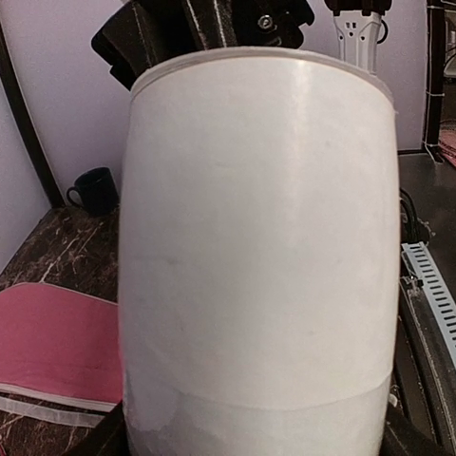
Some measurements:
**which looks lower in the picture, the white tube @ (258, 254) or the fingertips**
the fingertips

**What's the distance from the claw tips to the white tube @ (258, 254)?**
about 6.9 cm

